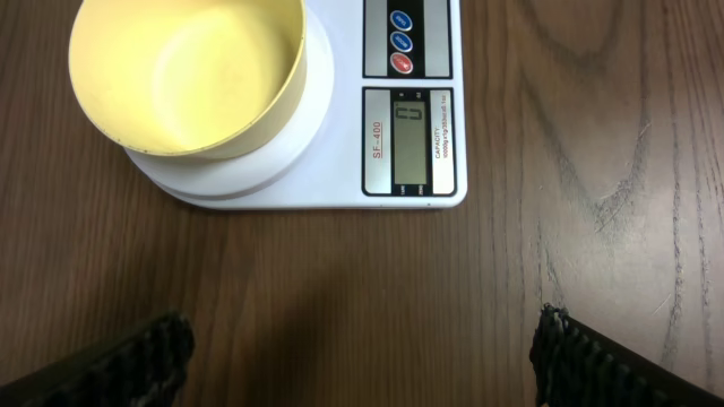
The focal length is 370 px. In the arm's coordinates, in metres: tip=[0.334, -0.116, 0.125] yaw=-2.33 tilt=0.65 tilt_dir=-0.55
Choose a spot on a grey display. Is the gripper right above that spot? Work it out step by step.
Grey display: at (413, 135)
Spot straight below the gripper: (395, 297)
Gap right in the picture ~ 0.012 m
Gap up in the picture ~ 0.097 m
Picture right, in the arm's axes = (cos(yaw), sin(yaw)) = (cos(-2.33), sin(-2.33)) = (-0.688, -0.725)
Picture up, in the arm's axes = (-sin(yaw), cos(yaw)) = (0.725, -0.688)
Move = gap right * picture right + gap up * picture up = 0.012 * (-0.688, -0.725) + 0.097 * (0.725, -0.688) = (0.062, -0.075) m
Goal = tip + move = (0.334, -0.116) + (0.062, -0.075) = (0.396, -0.191) m
Distance to move = sqrt(0.062**2 + (-0.075)**2) = 0.097 m
Lined up (within 0.02 m)? 0.097 >= 0.02, so no
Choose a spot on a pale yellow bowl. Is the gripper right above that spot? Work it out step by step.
Pale yellow bowl: at (277, 102)
Spot straight below the gripper: (395, 297)
Gap right in the picture ~ -0.047 m
Gap up in the picture ~ 0.090 m
Picture right, in the arm's axes = (cos(yaw), sin(yaw)) = (cos(-2.33), sin(-2.33)) = (-0.688, -0.725)
Picture up, in the arm's axes = (-sin(yaw), cos(yaw)) = (0.725, -0.688)
Move = gap right * picture right + gap up * picture up = -0.047 * (-0.688, -0.725) + 0.090 * (0.725, -0.688) = (0.098, -0.028) m
Goal = tip + move = (0.334, -0.116) + (0.098, -0.028) = (0.432, -0.144) m
Distance to move = sqrt(0.098**2 + (-0.028)**2) = 0.102 m
Lined up (within 0.02 m)? 0.102 >= 0.02, so no
